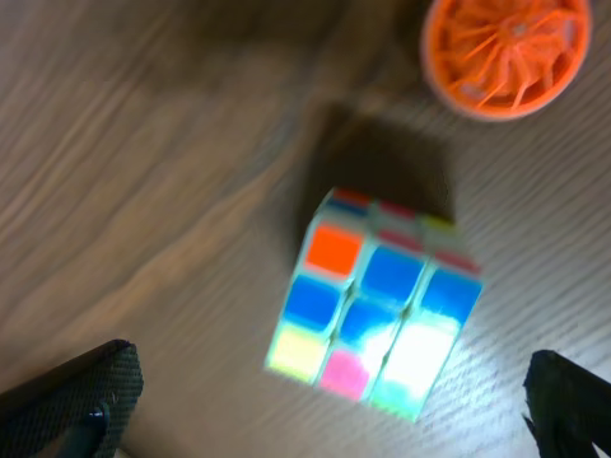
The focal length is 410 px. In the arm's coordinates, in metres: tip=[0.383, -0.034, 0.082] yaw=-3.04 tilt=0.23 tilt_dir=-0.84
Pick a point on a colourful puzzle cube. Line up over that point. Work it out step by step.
Colourful puzzle cube: pixel (386, 284)
Where the gripper would land: (345, 308)
Offset right in the image ≈ 0.013 m
Offset up in the image ≈ 0.009 m
Image right, in the arm's axes = (cos(yaw), sin(yaw)) = (cos(-3.04), sin(-3.04)) = (-0.995, -0.101)
Image up, in the arm's axes = (-sin(yaw), cos(yaw)) = (0.101, -0.995)
Move = offset right · image right + offset up · image up = 0.013 · (-0.995, -0.101) + 0.009 · (0.101, -0.995) = (-0.012, -0.010) m
New position = tip + move = (0.383, -0.034) + (-0.012, -0.010) = (0.371, -0.044) m
Length of the move = √((-0.012)² + (-0.010)²) = 0.016 m
Lined up to begin with (within 0.02 m)? 0.016 < 0.02, so yes
